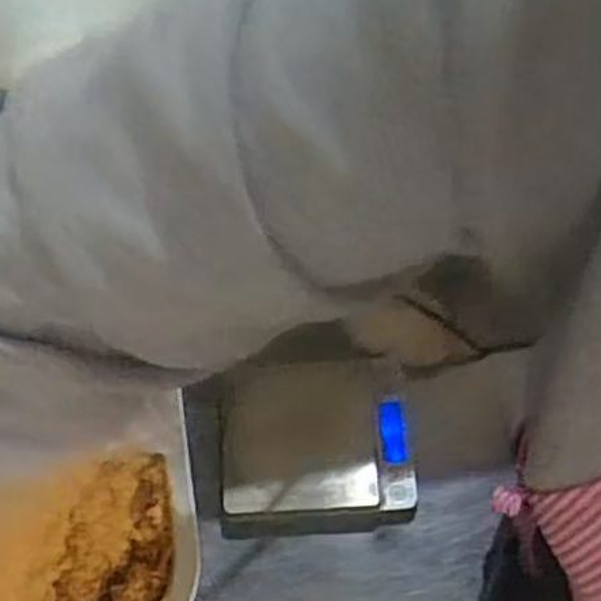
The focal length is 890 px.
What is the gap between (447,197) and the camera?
0.219 metres

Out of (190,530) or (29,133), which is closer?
(29,133)

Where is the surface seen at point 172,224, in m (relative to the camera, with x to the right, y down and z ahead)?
(-0.034, -0.020, 0.236)

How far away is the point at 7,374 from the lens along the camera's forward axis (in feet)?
0.853

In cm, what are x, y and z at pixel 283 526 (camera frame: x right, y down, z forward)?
(-1.1, 14.5, 56.6)

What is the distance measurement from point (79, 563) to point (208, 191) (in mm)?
278

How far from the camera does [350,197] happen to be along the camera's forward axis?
0.745ft

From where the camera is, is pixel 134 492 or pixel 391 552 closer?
pixel 134 492

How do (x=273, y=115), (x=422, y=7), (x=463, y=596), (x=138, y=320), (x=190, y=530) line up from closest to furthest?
(x=422, y=7), (x=273, y=115), (x=138, y=320), (x=190, y=530), (x=463, y=596)

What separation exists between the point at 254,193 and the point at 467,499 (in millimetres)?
402

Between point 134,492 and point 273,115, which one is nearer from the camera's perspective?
point 273,115

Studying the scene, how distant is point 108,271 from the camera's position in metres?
0.241

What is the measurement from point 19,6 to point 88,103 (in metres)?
0.311

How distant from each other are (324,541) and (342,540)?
1.2 cm

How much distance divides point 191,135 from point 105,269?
0.141ft

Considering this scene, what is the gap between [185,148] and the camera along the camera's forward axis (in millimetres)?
232

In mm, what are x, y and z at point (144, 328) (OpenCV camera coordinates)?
(-46, 8, 259)

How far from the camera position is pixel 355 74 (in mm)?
209

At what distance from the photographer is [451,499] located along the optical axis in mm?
579

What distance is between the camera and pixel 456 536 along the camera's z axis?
1.874ft

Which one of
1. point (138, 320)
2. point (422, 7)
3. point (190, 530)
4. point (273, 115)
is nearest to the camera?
point (422, 7)

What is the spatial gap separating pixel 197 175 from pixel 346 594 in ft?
1.309

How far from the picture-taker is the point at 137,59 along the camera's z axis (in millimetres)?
239
